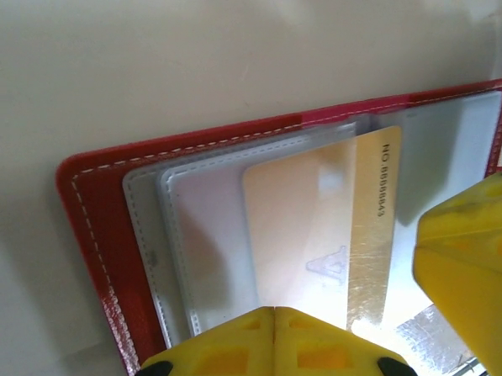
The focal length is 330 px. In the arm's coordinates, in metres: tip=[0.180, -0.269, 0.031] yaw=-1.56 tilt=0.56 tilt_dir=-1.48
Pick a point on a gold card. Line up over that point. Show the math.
Gold card: pixel (312, 235)
Going straight down, the gripper lands at: (262, 309)
Error right in the image: about 0.017 m
Error up in the image: about 0.021 m
Image right, in the arm's axes = (cos(yaw), sin(yaw)) = (cos(-1.56), sin(-1.56)) = (0.011, -1.000)
Image up, in the arm's axes = (-sin(yaw), cos(yaw)) = (1.000, 0.011)
Move = error right * image right + error up * image up = 0.017 * (0.011, -1.000) + 0.021 * (1.000, 0.011) = (0.021, -0.017) m
Goal = tip + move = (0.180, -0.269) + (0.021, -0.017) = (0.201, -0.286) m
Distance to move = sqrt(0.021^2 + (-0.017)^2) = 0.027 m
Lined up before moving (within 0.02 m)? 0.027 >= 0.02, so no
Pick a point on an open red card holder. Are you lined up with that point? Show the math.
Open red card holder: pixel (92, 227)
Going straight down, the gripper lands at: (262, 309)
Error right in the image: about -0.038 m
Error up in the image: about 0.036 m
Image right, in the arm's axes = (cos(yaw), sin(yaw)) = (cos(-1.56), sin(-1.56)) = (0.011, -1.000)
Image up, in the arm's axes = (-sin(yaw), cos(yaw)) = (1.000, 0.011)
Move = error right * image right + error up * image up = -0.038 * (0.011, -1.000) + 0.036 * (1.000, 0.011) = (0.036, 0.038) m
Goal = tip + move = (0.180, -0.269) + (0.036, 0.038) = (0.216, -0.231) m
Distance to move = sqrt(0.036^2 + 0.038^2) = 0.052 m
Lined up (within 0.02 m)? 0.052 >= 0.02, so no
